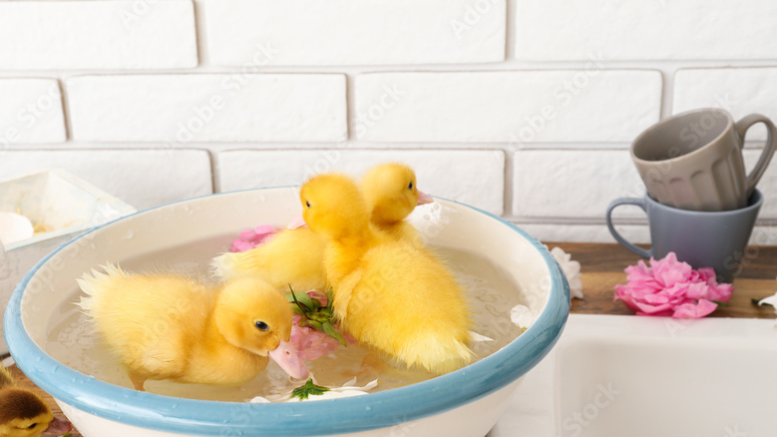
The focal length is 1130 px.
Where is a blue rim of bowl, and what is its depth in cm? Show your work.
Position in the image: (303, 411)
Edge pixels: (40, 387), (555, 343)
Size in the image = √((555 − 40)² + (387 − 343)²) = 517 px
Actual size ≈ 29.8 cm
Distance = focal length × actual size ÷ size in the image = 1130 × 29.8 ÷ 517 = 65.1 cm
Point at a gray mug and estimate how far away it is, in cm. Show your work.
Position in the image: (695, 232)
Edge pixels: (607, 222), (747, 240)
Size in the image = √((747 − 607)² + (240 − 222)²) = 141 px
Actual size ≈ 12.0 cm
Distance = focal length × actual size ÷ size in the image = 1130 × 12.0 ÷ 141 = 96.2 cm
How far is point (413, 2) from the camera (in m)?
1.054
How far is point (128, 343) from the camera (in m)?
0.774
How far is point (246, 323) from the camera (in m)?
0.733
